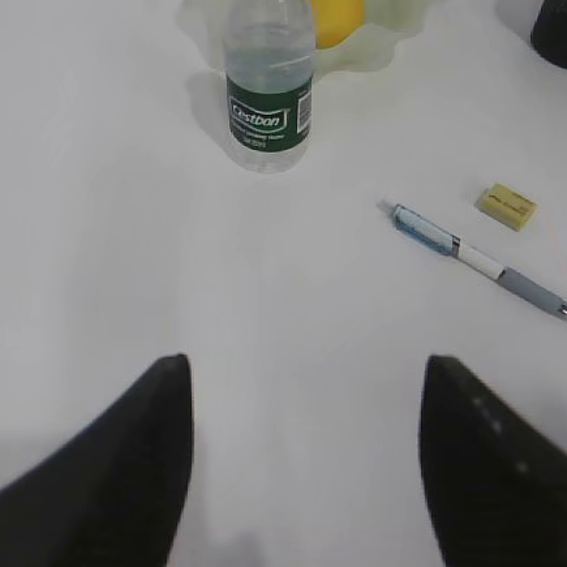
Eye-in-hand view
Operator: Please state the horizontal and vertical adjustment that aligns the gripper's axis with the bottle seen at (269, 31). Use cm. Answer in JSON. Positive means right and up.
Robot: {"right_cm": -1.7, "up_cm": 4.5}
Operator: how much distance between gripper fingers and the grey pen seen at (408, 220)
Use cm. Answer in JSON.
Robot: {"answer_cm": 33.2}
Operator: left or right for the yellow eraser seen at (512, 209)
Answer in JSON.
Robot: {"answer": "right"}
Operator: How much farther forward along the gripper's axis is the yellow eraser seen at (512, 209) than the fingertips, in cm? Answer in JSON.
Robot: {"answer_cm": 31.9}
